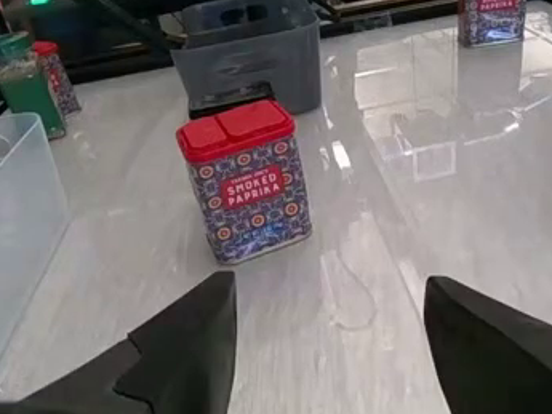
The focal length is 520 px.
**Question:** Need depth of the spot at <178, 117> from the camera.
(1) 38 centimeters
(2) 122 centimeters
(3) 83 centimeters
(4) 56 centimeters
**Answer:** (4) 56 centimeters

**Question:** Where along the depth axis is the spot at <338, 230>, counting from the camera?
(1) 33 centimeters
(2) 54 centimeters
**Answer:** (1) 33 centimeters

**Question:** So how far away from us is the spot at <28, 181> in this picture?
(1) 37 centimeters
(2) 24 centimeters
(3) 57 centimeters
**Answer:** (1) 37 centimeters

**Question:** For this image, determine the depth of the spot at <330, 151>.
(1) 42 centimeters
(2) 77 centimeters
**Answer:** (1) 42 centimeters

